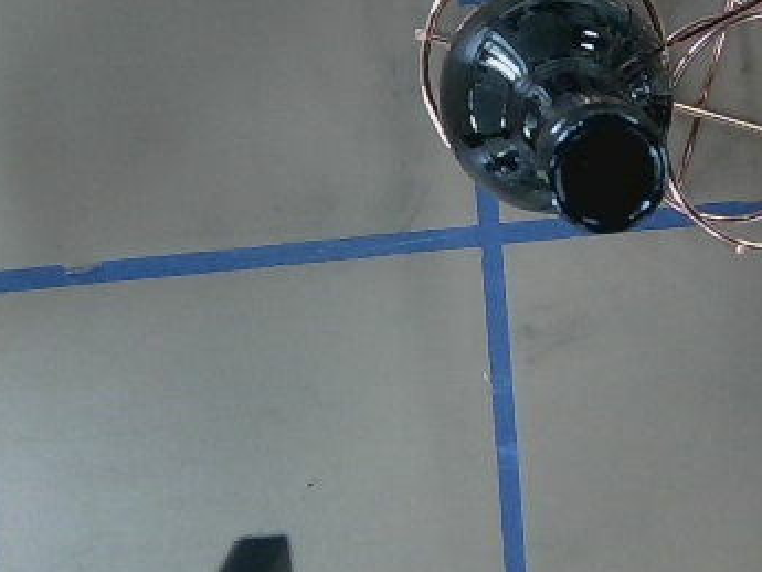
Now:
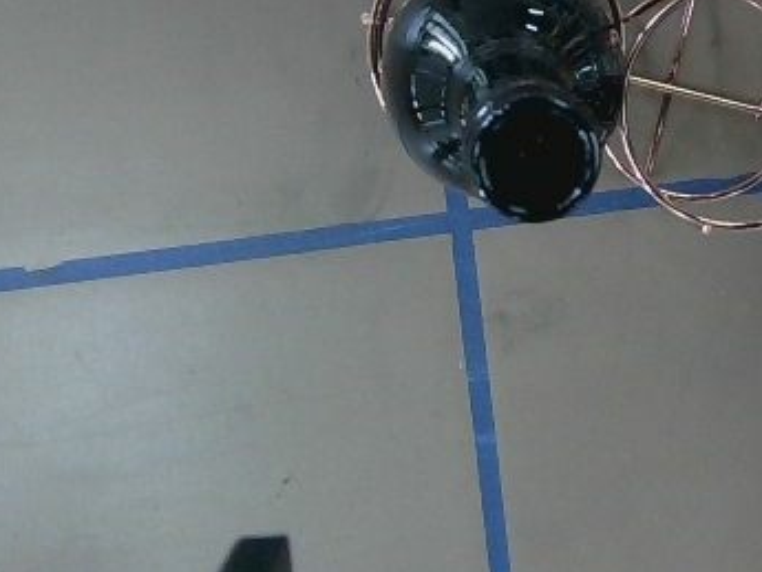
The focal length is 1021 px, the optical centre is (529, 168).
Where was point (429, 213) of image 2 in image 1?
[461, 226]
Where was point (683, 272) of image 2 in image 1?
[707, 293]
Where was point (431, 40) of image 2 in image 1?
[490, 58]
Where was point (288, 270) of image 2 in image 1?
[321, 277]
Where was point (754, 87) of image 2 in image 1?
out of view
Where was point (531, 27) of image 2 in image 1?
[587, 47]
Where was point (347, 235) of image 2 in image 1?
[380, 245]
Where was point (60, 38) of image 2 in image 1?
[109, 43]
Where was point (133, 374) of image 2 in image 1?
[165, 375]
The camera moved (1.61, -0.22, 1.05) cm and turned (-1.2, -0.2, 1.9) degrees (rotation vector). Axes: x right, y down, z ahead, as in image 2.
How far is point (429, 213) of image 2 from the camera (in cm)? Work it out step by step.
Match in image 1: (461, 226)
Lens distortion: small
Corrected for the turn = (461, 226) rotated by (1.2, 0.2, -1.9) degrees = (466, 207)
Disparity in x = 466 − 429 = 37 px
Pixels from centre = 466 − 529 = -63 px
Depth = (focal length × move right − pixels from centre × move ahead) / disparity = (1021 × 1.61 − (-63) × 1.05) / 37 = (1643.81 − (-66.15)) / 37 = 1709.96 / 37 = 46.2 cm
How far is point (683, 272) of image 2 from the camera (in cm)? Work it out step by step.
Match in image 1: (707, 293)
Lens distortion: small
Corrected for the turn = (707, 293) rotated by (1.2, 0.2, -1.9) degrees = (714, 265)
Disparity in x = 714 − 683 = 31 px
Pixels from centre = 714 − 529 = 185 px
Depth = (focal length × move right − pixels from centre × move ahead) / disparity = (1021 × 1.61 − 185 × 1.05) / 31 = (1643.81 − 194.25) / 31 = 1449.56 / 31 = 46.8 cm
